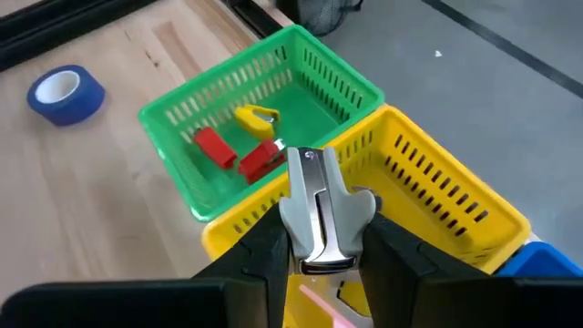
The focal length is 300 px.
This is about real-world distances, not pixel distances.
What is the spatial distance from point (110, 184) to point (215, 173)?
0.098m

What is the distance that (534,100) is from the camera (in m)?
1.237

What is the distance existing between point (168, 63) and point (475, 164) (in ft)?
3.831

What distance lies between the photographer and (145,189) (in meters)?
0.256

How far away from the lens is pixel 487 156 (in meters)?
1.144

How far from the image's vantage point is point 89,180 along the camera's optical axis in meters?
0.265

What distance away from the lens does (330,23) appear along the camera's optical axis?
150.4cm

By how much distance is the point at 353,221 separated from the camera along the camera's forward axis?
3.68 inches

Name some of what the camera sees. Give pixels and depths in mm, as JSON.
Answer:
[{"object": "yellow basket", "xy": [437, 205], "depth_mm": 206}, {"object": "green basket", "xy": [264, 128], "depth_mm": 250}, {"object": "silvery claw-shaped staple remover", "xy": [313, 210], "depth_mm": 99}]

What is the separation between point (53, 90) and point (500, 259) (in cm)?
39.9

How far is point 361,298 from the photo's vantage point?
0.193 m

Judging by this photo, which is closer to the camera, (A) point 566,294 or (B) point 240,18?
(A) point 566,294

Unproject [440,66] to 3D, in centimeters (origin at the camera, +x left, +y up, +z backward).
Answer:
(-67.7, 45.9, -138.0)

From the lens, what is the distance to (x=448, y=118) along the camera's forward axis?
124.1cm

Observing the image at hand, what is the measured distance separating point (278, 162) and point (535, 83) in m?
1.531

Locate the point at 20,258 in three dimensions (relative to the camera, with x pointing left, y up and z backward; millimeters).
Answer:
(224, -76, -235)

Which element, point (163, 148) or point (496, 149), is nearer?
point (163, 148)

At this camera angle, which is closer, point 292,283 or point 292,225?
point 292,225
